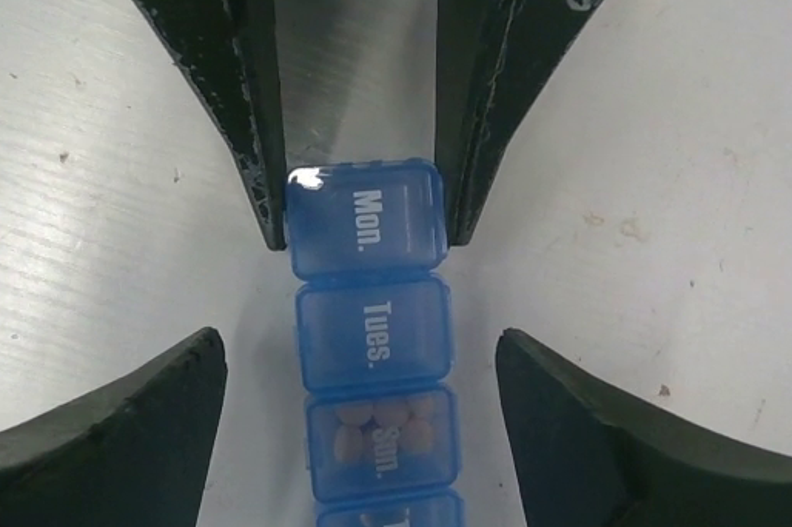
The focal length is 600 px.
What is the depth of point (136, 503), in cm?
9.3
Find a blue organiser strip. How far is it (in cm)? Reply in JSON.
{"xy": [367, 221], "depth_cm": 14.7}
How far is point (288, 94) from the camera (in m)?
0.17
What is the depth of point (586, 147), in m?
0.18
